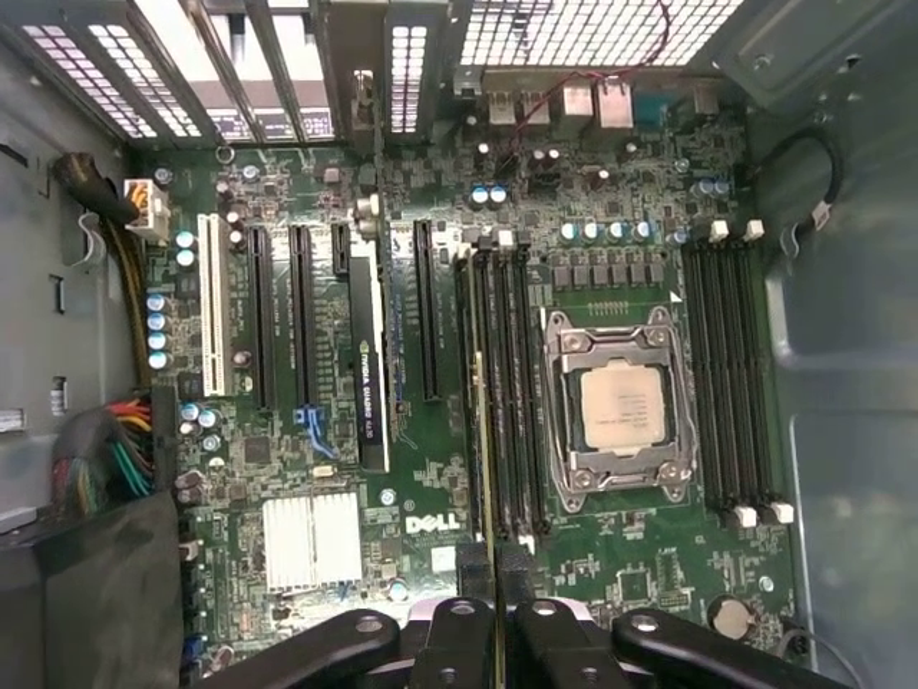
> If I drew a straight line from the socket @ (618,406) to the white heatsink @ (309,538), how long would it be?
approx. 16.5 cm
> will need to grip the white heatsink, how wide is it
approx. 4.3 cm
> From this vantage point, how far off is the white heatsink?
approx. 26.5 cm
